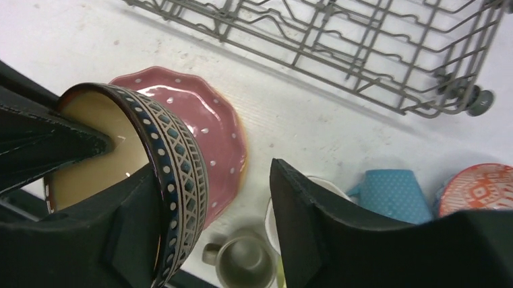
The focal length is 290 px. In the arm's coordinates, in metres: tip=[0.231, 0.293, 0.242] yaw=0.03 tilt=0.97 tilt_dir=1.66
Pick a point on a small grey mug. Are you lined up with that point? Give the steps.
Small grey mug: pixel (242, 258)
Going straight down, the gripper lands at: (235, 158)
Offset right in the image ≈ 0.007 m
Offset up in the image ≈ -0.124 m
Image right, in the arm's axes = (cos(yaw), sin(yaw)) = (cos(0.03), sin(0.03)) = (1.000, 0.030)
Image up, in the arm's axes = (-sin(yaw), cos(yaw)) = (-0.030, 1.000)
Move = offset right × image right + offset up × image up = 0.007 × (1.000, 0.030) + (-0.124) × (-0.030, 1.000) = (0.011, -0.124) m
New position = tip + move = (0.231, 0.293) + (0.011, -0.124) = (0.242, 0.169) m
Length of the move = √(0.011² + (-0.124)²) = 0.124 m
Lined up (within 0.02 m)? 0.124 ≥ 0.02, so no
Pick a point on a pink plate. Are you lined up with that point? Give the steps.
Pink plate: pixel (184, 93)
Going straight down, the gripper lands at: (235, 158)
Offset right in the image ≈ -0.061 m
Offset up in the image ≈ 0.077 m
Image right, in the arm's axes = (cos(yaw), sin(yaw)) = (cos(0.03), sin(0.03)) = (1.000, 0.030)
Image up, in the arm's axes = (-sin(yaw), cos(yaw)) = (-0.030, 1.000)
Move = offset right × image right + offset up × image up = -0.061 × (1.000, 0.030) + 0.077 × (-0.030, 1.000) = (-0.063, 0.075) m
New position = tip + move = (0.231, 0.293) + (-0.063, 0.075) = (0.168, 0.368) m
Length of the move = √((-0.063)² + 0.075²) = 0.098 m
Lined up (within 0.02 m)? 0.098 ≥ 0.02, so no
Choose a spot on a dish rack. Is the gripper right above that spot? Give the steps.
Dish rack: pixel (383, 29)
Going straight down, the gripper lands at: (235, 158)
Offset right in the image ≈ 0.196 m
Offset up in the image ≈ 0.171 m
Image right, in the arm's axes = (cos(yaw), sin(yaw)) = (cos(0.03), sin(0.03)) = (1.000, 0.030)
Image up, in the arm's axes = (-sin(yaw), cos(yaw)) = (-0.030, 1.000)
Move = offset right × image right + offset up × image up = 0.196 × (1.000, 0.030) + 0.171 × (-0.030, 1.000) = (0.191, 0.177) m
New position = tip + move = (0.231, 0.293) + (0.191, 0.177) = (0.422, 0.470) m
Length of the move = √(0.191² + 0.177²) = 0.260 m
Lined up (within 0.02 m)? 0.260 ≥ 0.02, so no
